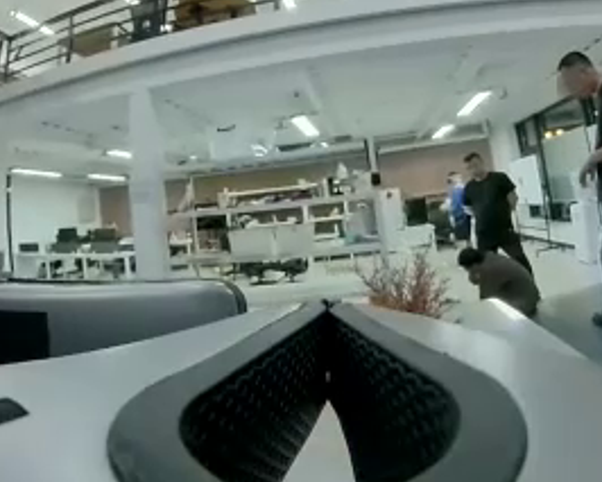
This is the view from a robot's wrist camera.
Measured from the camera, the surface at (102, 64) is 9.1 ft away.
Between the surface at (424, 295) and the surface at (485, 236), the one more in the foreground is the surface at (424, 295).
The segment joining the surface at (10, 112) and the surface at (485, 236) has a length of 17.5 ft.
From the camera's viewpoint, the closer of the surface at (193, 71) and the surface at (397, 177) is the surface at (193, 71).
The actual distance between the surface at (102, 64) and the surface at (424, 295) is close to 11.5 ft.
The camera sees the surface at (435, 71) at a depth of 11.7 ft.
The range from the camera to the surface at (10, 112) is 10.6 ft.
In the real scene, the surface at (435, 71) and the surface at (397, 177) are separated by 8.4 ft, point to point.
